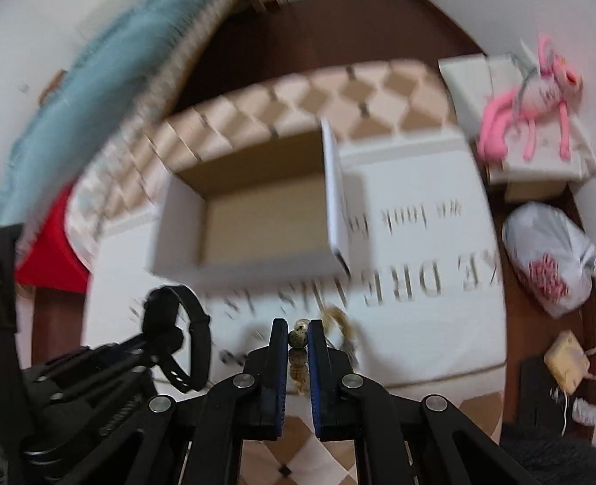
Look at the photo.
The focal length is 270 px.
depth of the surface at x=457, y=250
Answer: 21.6 cm
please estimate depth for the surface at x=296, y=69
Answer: 110.6 cm
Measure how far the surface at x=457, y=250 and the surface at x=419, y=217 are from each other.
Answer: 4.8 cm
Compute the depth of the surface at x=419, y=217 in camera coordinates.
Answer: 23.8 cm
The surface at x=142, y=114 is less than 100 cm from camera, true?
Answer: yep
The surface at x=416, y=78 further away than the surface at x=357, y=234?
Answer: yep
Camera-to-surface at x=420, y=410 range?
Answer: 5.9 cm
